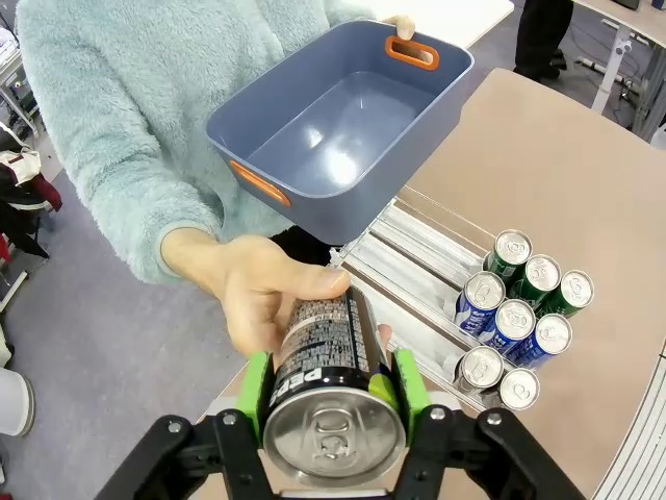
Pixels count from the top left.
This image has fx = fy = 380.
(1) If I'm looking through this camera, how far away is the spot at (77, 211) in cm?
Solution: Approximately 211.5 centimetres.
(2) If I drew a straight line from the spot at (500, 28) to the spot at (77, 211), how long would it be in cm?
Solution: Approximately 338.5 centimetres.
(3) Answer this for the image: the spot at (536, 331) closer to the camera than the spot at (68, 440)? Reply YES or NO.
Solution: YES.
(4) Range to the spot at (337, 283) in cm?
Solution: Approximately 19.7 centimetres.
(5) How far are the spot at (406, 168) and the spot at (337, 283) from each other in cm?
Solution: Approximately 22.5 centimetres.
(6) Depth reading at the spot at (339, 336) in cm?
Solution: Approximately 14.4 centimetres.
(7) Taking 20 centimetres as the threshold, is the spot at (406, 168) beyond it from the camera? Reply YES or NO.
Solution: YES.
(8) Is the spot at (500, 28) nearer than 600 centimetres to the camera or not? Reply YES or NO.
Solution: YES.
